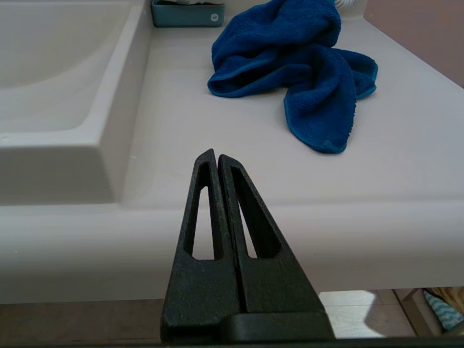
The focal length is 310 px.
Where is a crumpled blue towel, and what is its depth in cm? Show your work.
Position in the image: (297, 68)
Edges: (228, 23), (364, 97)
Span in pixels = sqrt((364 - 228)^2 + (97 - 23)^2) = 155 px
Physical span ≈ 17.6 cm
Distance = focal length * physical span / span in pixels = 310 * 17.6 / 155 = 35.2 cm
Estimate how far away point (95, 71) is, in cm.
43.7
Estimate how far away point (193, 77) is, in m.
0.385
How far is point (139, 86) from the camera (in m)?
0.355
